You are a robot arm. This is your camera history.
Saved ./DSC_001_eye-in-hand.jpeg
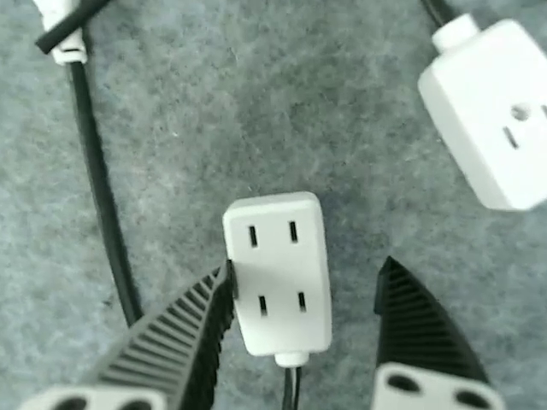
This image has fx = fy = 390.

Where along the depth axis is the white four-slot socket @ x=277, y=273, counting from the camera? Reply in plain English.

I'd say 11.3 cm.

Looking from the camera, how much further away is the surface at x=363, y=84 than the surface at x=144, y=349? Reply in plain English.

The surface at x=363, y=84 is farther by 4.2 cm.

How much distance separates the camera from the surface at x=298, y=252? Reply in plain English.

The depth is 11.2 cm.

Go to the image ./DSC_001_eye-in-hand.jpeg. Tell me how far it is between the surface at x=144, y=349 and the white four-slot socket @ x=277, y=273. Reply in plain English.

Around 4.3 cm.

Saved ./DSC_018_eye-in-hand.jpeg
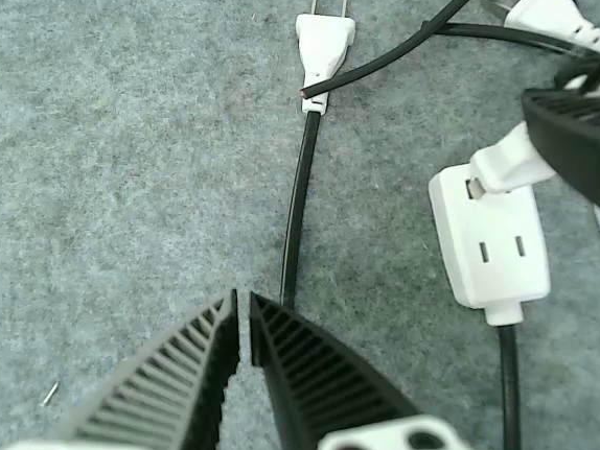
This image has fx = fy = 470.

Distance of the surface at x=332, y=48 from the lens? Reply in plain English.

It's 18.8 cm away.

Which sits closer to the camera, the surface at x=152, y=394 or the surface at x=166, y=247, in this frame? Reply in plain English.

The surface at x=152, y=394 is closest.

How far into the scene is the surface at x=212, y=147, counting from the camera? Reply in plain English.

It's 19.4 cm away.

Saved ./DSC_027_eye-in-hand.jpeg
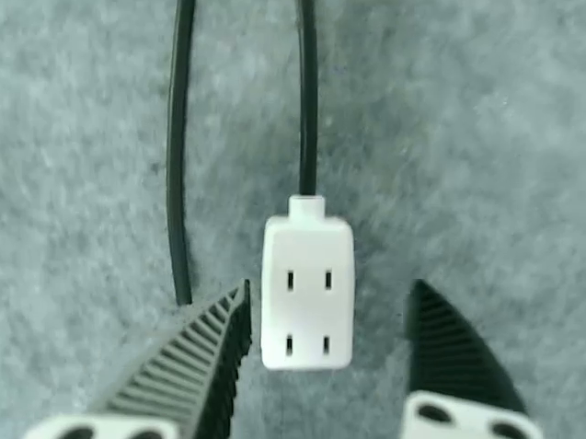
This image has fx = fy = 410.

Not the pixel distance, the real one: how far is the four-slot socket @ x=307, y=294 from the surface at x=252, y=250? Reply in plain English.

Roughly 3.2 cm in a straight line.

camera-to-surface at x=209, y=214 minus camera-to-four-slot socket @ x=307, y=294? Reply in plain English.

2.1 cm more distance.

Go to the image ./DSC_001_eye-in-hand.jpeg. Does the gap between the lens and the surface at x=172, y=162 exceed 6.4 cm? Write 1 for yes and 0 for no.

1

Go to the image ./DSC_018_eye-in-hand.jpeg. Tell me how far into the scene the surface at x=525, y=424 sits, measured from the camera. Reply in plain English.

Depth: 16.7 cm.

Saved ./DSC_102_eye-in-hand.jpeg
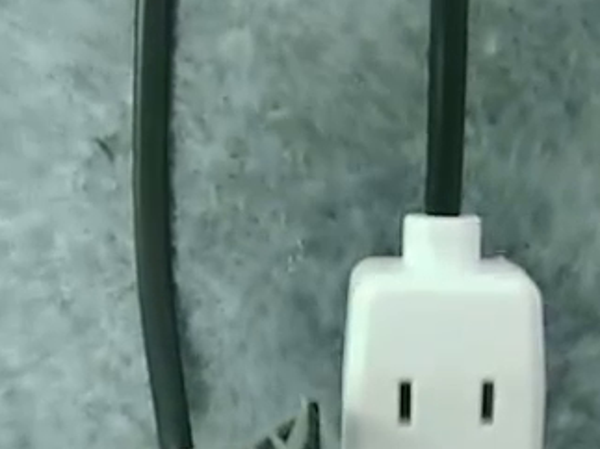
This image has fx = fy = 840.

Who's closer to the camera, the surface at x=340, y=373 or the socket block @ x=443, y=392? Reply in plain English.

The socket block @ x=443, y=392 sits closer.

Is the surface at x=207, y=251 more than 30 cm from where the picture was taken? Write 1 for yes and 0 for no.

0

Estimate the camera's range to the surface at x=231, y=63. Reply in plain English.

Close to 13.8 cm.

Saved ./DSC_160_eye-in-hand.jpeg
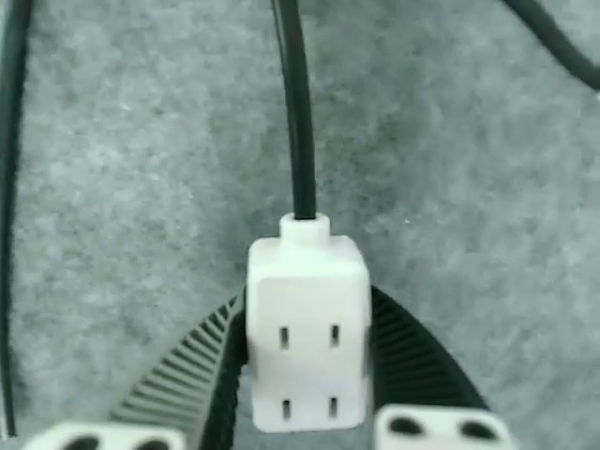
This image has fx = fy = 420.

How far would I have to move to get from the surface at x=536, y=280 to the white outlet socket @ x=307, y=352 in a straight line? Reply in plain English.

~8.6 cm

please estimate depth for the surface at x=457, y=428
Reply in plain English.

Depth: 7.1 cm.

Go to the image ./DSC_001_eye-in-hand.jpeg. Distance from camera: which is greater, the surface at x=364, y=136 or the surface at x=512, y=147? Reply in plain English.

The surface at x=364, y=136 sits farther back.

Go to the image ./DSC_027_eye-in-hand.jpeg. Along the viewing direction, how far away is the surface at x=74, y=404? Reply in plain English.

Approximately 15.3 cm.

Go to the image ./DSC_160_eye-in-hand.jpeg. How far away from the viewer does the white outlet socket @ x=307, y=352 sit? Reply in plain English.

Estimated at 10.0 cm.

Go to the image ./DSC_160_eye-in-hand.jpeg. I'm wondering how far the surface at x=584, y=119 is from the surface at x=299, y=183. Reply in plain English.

Close to 9.6 cm.

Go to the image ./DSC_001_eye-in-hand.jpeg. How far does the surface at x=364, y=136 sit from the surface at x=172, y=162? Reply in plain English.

Best guess: 6.5 cm.

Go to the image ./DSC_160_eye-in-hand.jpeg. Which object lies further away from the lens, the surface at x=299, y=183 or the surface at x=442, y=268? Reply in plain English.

The surface at x=442, y=268 lies farther out.

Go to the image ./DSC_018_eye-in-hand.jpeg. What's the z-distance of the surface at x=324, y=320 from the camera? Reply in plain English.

It's about 17.7 cm away.

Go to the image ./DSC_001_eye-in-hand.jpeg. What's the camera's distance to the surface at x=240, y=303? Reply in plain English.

About 11.6 cm from the camera.

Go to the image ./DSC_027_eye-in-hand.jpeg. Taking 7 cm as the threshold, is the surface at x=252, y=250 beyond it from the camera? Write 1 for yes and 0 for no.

1

